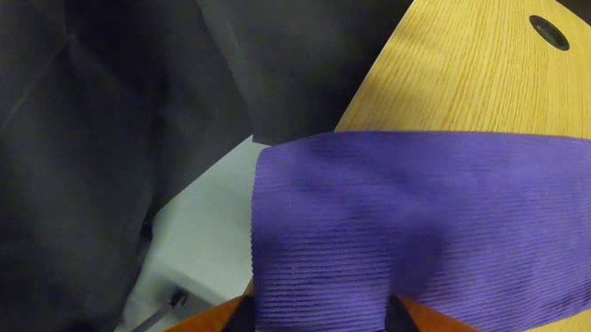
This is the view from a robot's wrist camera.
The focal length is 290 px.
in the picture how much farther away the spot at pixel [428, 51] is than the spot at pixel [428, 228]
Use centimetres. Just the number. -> 2.8
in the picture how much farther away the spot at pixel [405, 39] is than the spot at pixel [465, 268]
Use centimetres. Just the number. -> 4.2
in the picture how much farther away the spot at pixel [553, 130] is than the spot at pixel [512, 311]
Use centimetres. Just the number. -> 3.7
